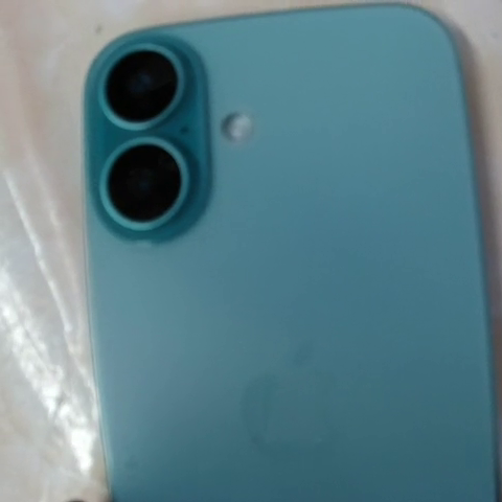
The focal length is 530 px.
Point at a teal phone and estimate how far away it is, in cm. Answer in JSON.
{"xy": [293, 347], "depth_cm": 9.6}
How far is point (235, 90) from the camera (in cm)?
9.7
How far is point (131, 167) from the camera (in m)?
0.095
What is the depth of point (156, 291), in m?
0.097
